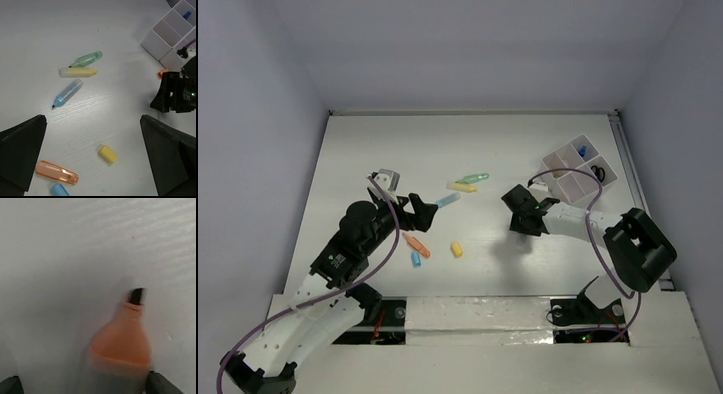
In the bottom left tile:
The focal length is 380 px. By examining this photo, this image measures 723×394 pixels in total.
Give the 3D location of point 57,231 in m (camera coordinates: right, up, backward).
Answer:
(-0.014, 0.022, -0.135)

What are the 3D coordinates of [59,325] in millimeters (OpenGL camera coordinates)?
(-14, -11, -144)

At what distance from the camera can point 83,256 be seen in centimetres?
13.8

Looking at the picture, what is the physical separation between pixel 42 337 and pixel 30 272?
0.083 feet

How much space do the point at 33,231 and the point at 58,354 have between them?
0.047 meters

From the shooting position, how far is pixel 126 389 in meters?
0.141

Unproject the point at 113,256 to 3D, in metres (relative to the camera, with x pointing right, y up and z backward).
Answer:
(0.006, 0.014, -0.138)

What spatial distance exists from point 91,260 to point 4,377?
0.058 m

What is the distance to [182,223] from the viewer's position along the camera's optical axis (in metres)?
0.135

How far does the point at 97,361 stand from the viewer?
14.1 centimetres

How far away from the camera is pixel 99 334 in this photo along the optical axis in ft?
0.471

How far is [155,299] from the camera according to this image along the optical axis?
14.1 cm

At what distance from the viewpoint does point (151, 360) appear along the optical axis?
0.479ft

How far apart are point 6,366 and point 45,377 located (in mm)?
16

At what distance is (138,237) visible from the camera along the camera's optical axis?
0.136 meters

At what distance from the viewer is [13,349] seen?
0.146m

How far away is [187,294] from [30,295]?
0.058m
